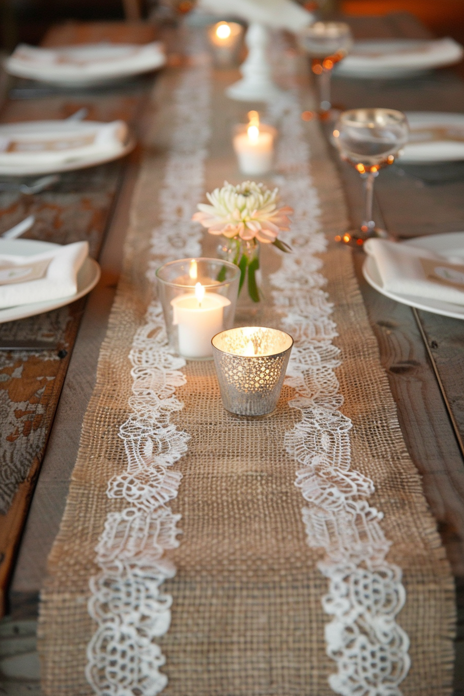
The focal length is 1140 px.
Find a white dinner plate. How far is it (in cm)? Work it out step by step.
Location: (84, 62)
Endpoints: (5, 66), (165, 58)
Apparent size = √((165 − 5)² + (66 − 58)²) = 160 px
Actual size ≈ 27.6 cm
Depth = focal length × actual size ÷ apparent size = 1140 × 27.6 ÷ 160 = 196.7 cm
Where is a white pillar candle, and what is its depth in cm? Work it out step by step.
Location: (198, 321)
Endpoints: (191, 358), (204, 287)
Apparent size = √((204 − 191)² + (358 − 287)²) = 72 px
Actual size ≈ 6.3 cm
Depth = focal length × actual size ÷ apparent size = 1140 × 6.3 ÷ 72 = 99.8 cm
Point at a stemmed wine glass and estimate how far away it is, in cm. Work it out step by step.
Location: (369, 153)
Endpoints: (360, 245), (374, 109)
Apparent size = √((374 − 360)² + (245 − 109)²) = 137 px
Actual size ≈ 14.9 cm
Depth = focal length × actual size ÷ apparent size = 1140 × 14.9 ÷ 137 = 124.0 cm
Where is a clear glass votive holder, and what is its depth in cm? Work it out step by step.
Location: (197, 303)
Endpoints: (188, 358), (204, 258)
Apparent size = √((204 − 188)² + (358 − 258)²) = 101 px
Actual size ≈ 9.0 cm
Depth = focal length × actual size ÷ apparent size = 1140 × 9.0 ÷ 101 = 101.6 cm
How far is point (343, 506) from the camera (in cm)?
85.1
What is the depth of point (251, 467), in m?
0.888
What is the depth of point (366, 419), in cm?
93.8
